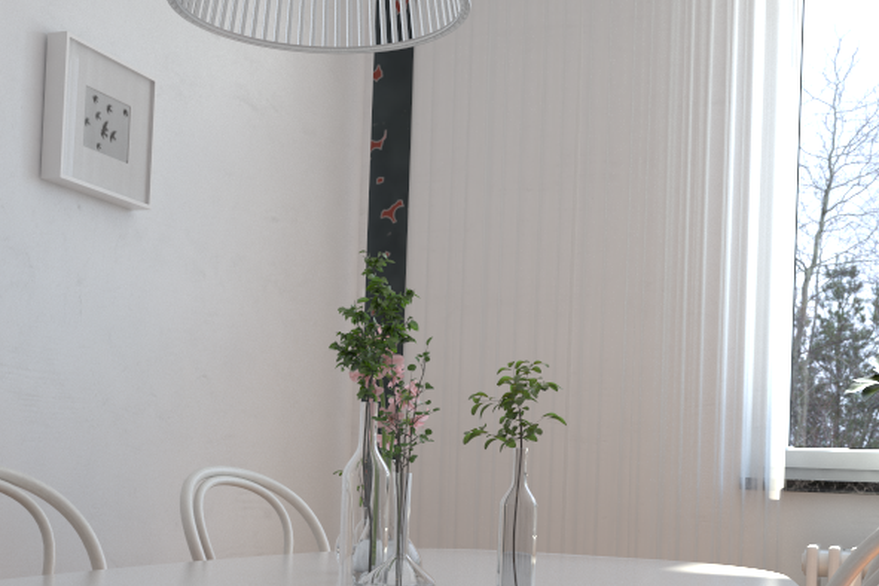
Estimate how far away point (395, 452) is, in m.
1.722
